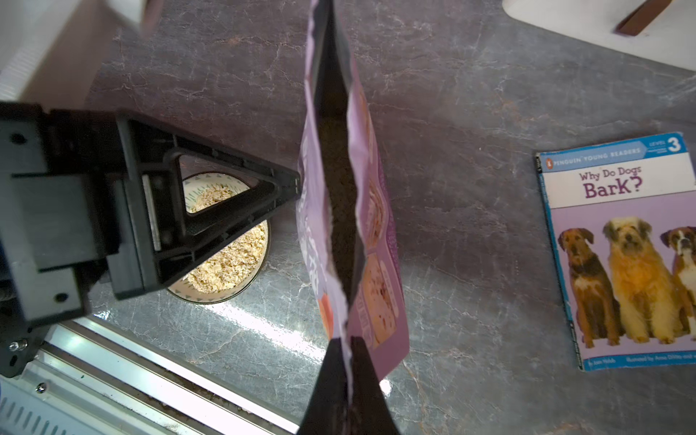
The book at 617,189, left of the hand or right of it?
Right.
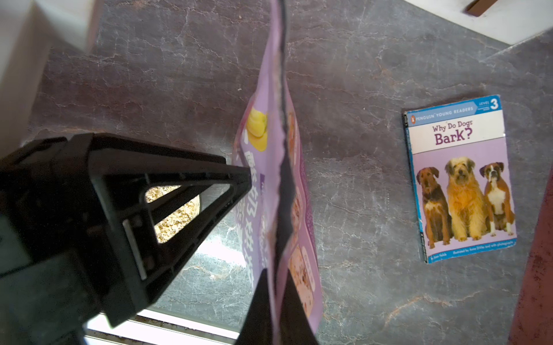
The book at 456,133, left of the hand or right of it?
Right.
